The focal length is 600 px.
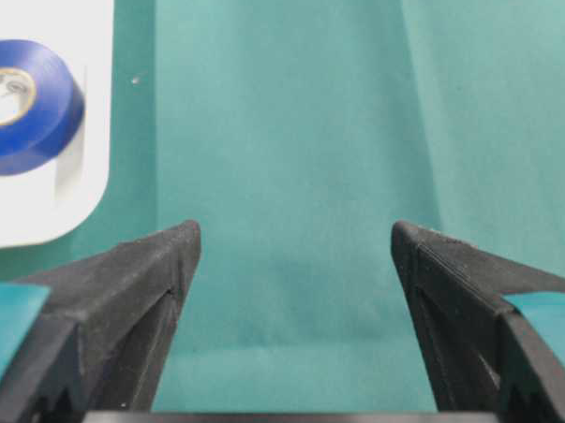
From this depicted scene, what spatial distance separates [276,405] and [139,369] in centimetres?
15.3

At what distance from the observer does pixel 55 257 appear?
295mm

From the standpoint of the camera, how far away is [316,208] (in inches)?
11.80

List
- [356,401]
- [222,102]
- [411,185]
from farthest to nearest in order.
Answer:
[222,102], [411,185], [356,401]

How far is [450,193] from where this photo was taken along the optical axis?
11.77 inches

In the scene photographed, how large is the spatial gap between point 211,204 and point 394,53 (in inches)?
5.30

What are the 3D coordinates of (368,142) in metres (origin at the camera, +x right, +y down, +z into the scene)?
(0.045, -0.036, 0.314)

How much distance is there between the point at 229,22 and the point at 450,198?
16.5cm

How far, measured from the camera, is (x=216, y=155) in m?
0.315

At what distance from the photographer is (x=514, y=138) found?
12.20 inches

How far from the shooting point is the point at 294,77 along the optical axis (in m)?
0.333

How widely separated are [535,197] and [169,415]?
10.46 inches

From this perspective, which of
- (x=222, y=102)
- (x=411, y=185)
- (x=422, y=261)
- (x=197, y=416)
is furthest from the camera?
(x=222, y=102)

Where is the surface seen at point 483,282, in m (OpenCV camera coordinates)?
(0.032, 0.011, 0.096)

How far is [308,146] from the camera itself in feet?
1.033

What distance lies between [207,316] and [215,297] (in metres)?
0.010

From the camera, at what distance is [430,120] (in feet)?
1.041

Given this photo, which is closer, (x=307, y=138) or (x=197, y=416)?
(x=197, y=416)

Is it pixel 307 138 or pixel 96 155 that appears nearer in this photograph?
pixel 96 155

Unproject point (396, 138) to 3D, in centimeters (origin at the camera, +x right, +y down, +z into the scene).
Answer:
(6.0, -3.9, 31.4)

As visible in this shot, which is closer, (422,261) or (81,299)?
(81,299)

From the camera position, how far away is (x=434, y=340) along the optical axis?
12.9 cm

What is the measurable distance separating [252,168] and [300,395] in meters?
0.117
